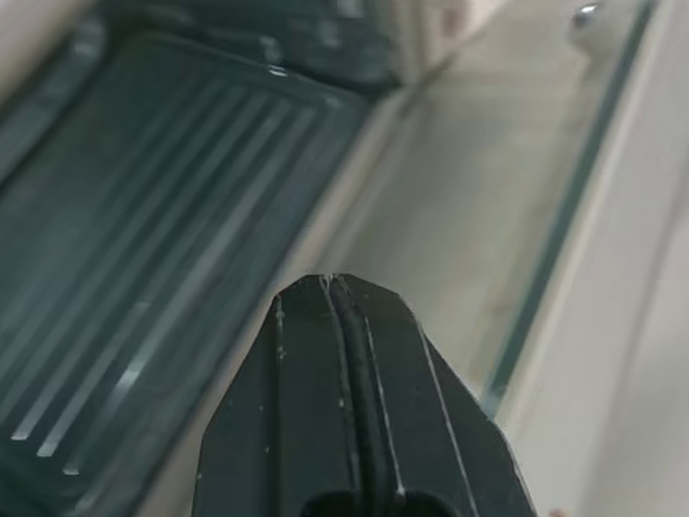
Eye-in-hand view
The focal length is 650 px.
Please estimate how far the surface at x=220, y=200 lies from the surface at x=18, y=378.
Approx. 114 mm.

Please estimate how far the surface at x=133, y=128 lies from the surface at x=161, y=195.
Approx. 52 mm.

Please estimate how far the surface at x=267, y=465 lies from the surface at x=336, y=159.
Approx. 235 mm.

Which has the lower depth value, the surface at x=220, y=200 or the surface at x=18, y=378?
The surface at x=18, y=378.

